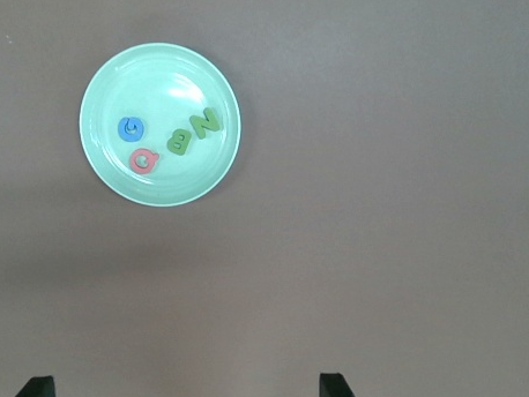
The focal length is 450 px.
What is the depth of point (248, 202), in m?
0.601
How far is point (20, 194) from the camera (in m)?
0.593
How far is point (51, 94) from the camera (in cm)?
56.4
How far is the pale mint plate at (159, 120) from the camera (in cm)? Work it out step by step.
Real size ≈ 19.9 cm
Opposite edges: (159, 43), (159, 206)
Size in pixels = 206 - 43 = 163 px
Distance from the camera = focal length * real size / size in pixels = 450 * 19.9 / 163 = 54.9 cm
